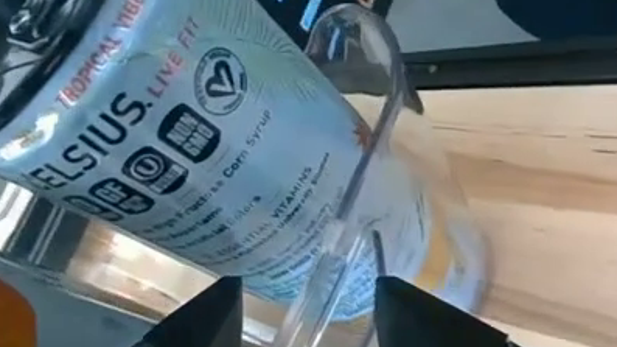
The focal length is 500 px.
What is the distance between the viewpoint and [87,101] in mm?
77

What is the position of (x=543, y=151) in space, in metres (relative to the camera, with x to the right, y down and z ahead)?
(0.085, -0.008, 0.190)

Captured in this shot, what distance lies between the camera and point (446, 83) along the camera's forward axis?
228 millimetres

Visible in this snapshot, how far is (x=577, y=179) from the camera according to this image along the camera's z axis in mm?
179

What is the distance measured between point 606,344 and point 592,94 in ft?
0.292

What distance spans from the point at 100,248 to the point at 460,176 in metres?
0.236

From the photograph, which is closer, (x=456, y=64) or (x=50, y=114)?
(x=50, y=114)

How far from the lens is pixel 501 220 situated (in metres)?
0.187

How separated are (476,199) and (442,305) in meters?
0.115

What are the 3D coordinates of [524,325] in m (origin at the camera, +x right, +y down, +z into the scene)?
(0.070, 0.050, 0.165)

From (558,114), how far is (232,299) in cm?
15.5

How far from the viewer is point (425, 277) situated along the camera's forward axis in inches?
5.64

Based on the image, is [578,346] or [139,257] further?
[139,257]

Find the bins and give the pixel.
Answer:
(369, 162)

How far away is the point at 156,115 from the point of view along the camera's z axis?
0.082 metres

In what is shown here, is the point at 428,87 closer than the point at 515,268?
No

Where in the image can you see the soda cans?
[190, 162]

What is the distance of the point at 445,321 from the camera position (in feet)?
0.267

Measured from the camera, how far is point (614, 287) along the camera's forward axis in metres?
0.157
